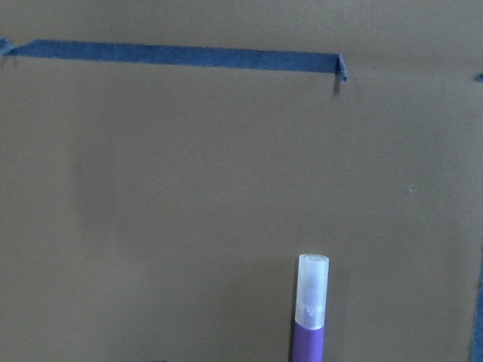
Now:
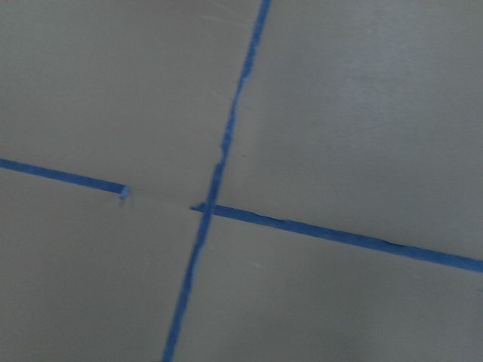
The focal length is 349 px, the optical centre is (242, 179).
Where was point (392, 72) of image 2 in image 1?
out of view
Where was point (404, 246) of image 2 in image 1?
out of view
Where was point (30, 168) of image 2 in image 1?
[152, 54]
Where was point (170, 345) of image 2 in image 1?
out of view
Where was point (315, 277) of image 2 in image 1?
out of view
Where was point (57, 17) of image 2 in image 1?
out of view
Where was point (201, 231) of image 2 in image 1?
out of view
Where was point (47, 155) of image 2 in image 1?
[183, 22]
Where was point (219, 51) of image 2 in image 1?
out of view
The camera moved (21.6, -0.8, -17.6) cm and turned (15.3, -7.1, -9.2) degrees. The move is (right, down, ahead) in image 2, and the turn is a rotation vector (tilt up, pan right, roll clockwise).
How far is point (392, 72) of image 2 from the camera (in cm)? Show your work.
Same point in image 1: out of view, so can't triangulate
Estimated depth ≈ 33.9 cm
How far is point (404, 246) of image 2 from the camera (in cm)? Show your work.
Same point in image 1: out of view, so can't triangulate
Estimated depth ≈ 30.5 cm
